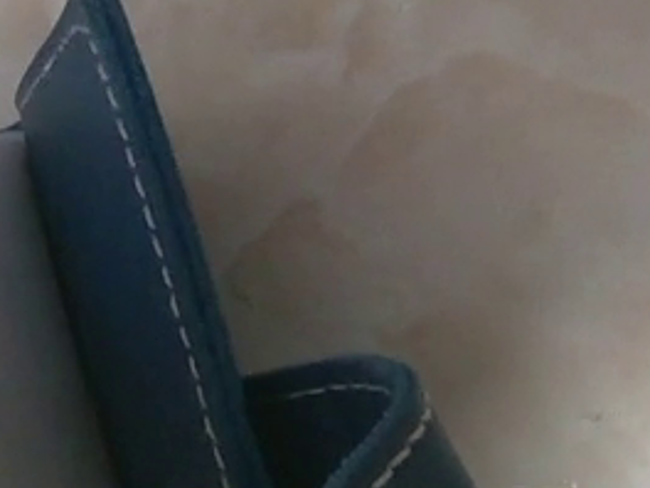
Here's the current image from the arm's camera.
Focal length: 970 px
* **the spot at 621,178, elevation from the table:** 0.0 in.
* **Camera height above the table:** 4.7 in.
